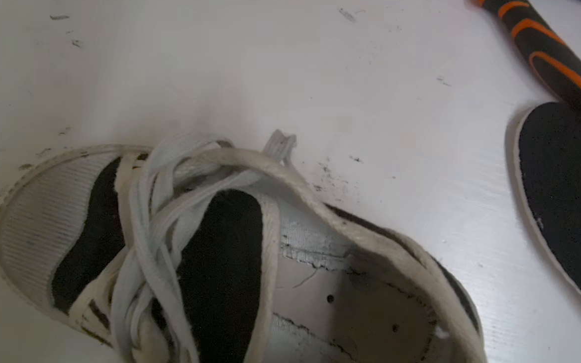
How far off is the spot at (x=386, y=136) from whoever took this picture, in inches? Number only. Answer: 8.4
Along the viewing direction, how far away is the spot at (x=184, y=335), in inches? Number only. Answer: 4.3
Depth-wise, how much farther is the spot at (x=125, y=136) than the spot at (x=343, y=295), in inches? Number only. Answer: 1.4
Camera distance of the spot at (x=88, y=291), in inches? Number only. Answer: 5.6
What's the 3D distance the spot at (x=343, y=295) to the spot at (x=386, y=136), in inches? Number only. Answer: 3.8
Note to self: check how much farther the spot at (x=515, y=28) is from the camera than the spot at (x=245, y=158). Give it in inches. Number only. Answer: 4.2
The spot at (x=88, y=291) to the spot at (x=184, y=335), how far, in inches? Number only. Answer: 2.4
